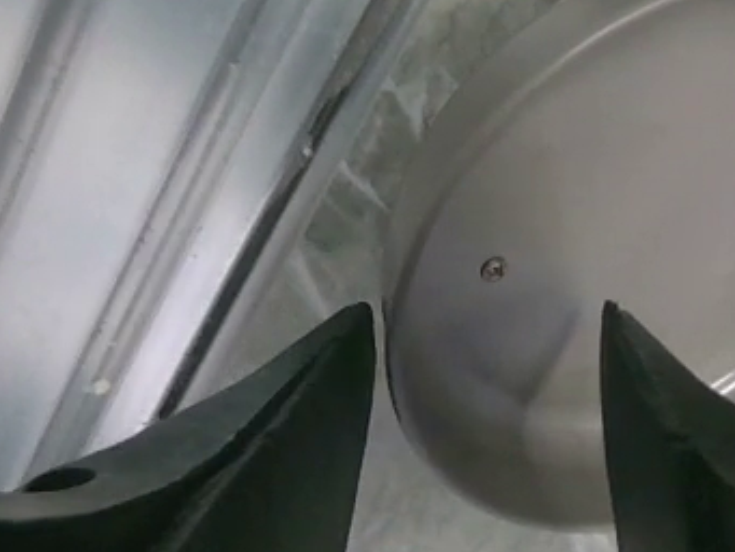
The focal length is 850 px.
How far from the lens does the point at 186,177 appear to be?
0.543ft

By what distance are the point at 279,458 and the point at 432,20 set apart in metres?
0.087

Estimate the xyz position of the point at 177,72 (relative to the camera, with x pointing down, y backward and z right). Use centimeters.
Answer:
(-3.6, -15.6, -3.3)

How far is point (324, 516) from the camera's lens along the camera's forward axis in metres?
0.119

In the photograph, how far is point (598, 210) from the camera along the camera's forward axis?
150 millimetres

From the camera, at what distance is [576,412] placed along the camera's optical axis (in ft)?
0.561

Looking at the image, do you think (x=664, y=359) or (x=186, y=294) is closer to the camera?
(x=664, y=359)

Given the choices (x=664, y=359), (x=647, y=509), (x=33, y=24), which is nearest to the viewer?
(x=647, y=509)

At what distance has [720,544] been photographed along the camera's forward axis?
0.059 m

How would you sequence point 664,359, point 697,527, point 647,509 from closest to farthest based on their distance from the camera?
point 697,527 < point 647,509 < point 664,359

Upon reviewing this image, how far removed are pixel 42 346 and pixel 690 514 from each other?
14.8 cm

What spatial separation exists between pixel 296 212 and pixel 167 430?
0.253ft

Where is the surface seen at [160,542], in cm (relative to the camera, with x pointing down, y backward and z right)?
(2.0, -6.8, -1.5)

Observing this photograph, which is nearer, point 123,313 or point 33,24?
point 33,24

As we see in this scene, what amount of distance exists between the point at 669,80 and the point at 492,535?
12.0cm

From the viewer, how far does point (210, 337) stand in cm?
18.3

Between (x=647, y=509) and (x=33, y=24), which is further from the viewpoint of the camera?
(x=33, y=24)

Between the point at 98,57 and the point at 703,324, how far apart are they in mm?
126

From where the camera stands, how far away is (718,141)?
0.145 m

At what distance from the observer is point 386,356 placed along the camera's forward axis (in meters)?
0.136

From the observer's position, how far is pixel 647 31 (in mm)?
128

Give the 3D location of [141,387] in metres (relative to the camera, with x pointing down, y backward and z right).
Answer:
(0.023, -0.188, -0.046)

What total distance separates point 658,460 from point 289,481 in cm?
4.2
